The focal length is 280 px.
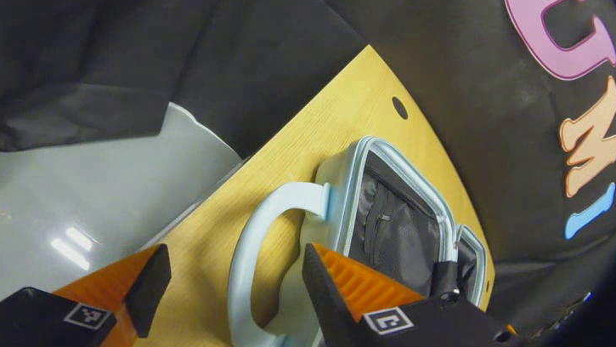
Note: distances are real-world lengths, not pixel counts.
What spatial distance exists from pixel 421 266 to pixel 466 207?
507mm

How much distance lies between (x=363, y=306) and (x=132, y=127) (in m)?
0.905

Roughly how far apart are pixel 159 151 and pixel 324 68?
0.646 m

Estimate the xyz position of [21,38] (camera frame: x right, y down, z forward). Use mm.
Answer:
(-507, -268, 218)

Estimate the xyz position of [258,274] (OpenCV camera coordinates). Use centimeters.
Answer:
(-3.3, 8.8, 19.3)

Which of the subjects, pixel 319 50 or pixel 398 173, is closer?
pixel 398 173

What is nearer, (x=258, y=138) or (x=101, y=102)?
(x=101, y=102)

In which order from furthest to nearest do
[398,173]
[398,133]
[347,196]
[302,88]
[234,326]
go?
1. [302,88]
2. [398,133]
3. [398,173]
4. [347,196]
5. [234,326]

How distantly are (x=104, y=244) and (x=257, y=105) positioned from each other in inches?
27.81

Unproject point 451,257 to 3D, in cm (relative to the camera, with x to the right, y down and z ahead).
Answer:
(18.8, 12.3, 29.8)

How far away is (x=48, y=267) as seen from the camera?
48.7cm

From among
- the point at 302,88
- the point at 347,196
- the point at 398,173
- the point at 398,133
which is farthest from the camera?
the point at 302,88

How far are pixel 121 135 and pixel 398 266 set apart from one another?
0.888 m

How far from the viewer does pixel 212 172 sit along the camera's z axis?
962 mm

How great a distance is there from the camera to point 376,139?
0.247m

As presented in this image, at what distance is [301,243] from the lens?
0.729ft

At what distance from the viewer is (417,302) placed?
0.085 meters

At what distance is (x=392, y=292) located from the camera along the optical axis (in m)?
0.101

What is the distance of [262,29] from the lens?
0.615 meters

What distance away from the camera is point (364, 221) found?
0.841 feet

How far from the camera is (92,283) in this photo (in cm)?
7.6

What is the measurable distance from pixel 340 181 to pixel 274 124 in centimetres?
68.0

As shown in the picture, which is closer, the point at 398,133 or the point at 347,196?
the point at 347,196
